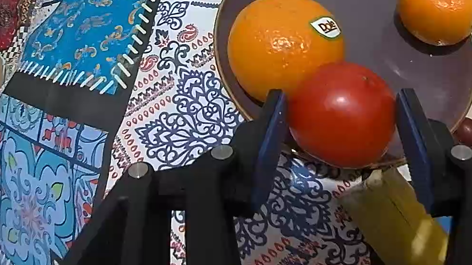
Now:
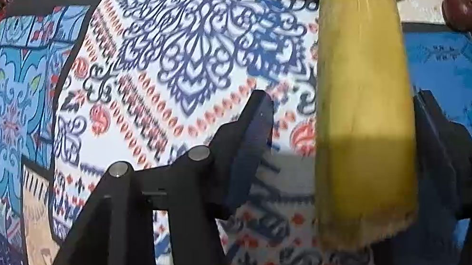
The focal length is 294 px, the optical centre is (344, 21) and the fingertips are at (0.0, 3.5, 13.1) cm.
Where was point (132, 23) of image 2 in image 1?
[159, 165]
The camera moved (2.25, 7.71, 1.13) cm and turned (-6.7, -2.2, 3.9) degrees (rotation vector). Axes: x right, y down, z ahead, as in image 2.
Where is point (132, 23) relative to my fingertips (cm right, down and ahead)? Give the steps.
In image 1: (159, 165)
Lens distortion: too large to triangulate
Estimated depth ≈ 13.7 cm
Right of the camera ≈ -12.2 cm
Down from the camera ≈ 0.1 cm
Offset = (right, down, depth) - fingertips = (-12.2, 0.1, 13.7) - (0.0, 3.5, 13.1) = (-12.2, -3.4, 0.6) cm
Between the fingers? no
